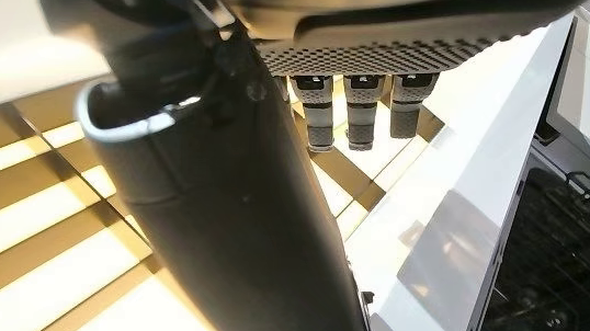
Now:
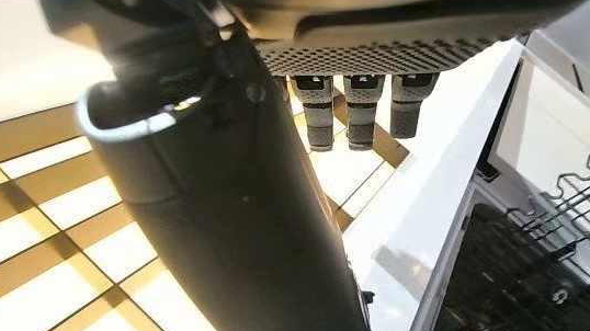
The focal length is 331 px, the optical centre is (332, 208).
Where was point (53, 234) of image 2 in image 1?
[94, 202]
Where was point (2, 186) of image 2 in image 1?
[46, 155]
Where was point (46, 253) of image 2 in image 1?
[88, 221]
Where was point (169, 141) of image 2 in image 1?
on the gripper
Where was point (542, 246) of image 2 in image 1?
out of view
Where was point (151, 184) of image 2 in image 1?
on the gripper
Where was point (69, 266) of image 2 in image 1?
[110, 234]
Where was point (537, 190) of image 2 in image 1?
out of view
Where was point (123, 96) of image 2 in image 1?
on the gripper
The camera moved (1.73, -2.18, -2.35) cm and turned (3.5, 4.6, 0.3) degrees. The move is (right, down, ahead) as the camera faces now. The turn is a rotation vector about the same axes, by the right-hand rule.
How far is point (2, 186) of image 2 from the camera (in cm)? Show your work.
Same point in image 1: (46, 155)
Lens distortion: small
With the camera's turn undone = (46, 155) rotated by (-3.5, -4.6, -0.3) degrees = (-2, 174)
Parallax in y = 174 - 186 = -12 px
Pixels from centre = 174 - 208 = -34 px
Depth = (focal length * move down - pixels from centre * move ahead) / parallax = (331 * (-2.18) - (-34) * (-2.35)) / (-12) = (-721.58 - 79.9) / (-12) = -801.48 / (-12) = 66.8 cm
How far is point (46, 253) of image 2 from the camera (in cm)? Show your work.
Same point in image 1: (88, 221)
Lens distortion: small
With the camera's turn undone = (88, 221) rotated by (-3.5, -4.6, -0.3) degrees = (43, 244)
Parallax in y = 244 - 253 = -9 px, too small to triangulate
Depth: about 69.3 cm
